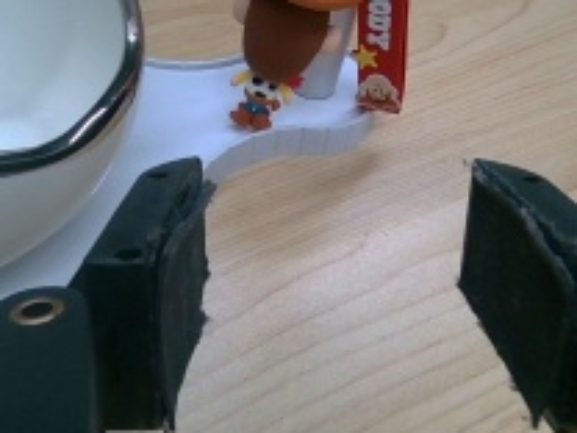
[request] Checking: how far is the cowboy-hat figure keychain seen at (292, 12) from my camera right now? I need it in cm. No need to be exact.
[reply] 18 cm
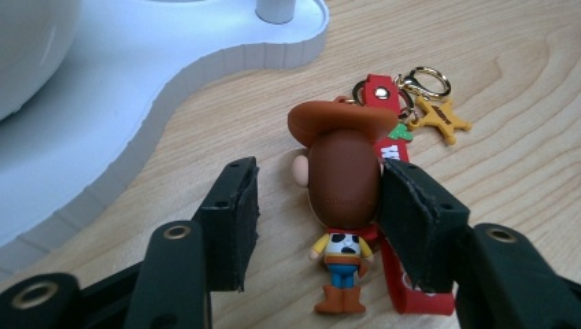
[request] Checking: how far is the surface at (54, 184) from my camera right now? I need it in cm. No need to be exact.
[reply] 9 cm
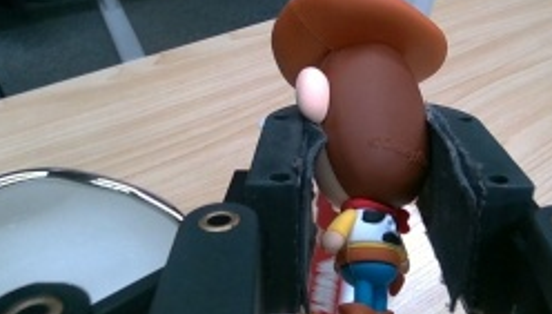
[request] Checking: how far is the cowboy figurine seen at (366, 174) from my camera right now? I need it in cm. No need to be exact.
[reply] 9 cm
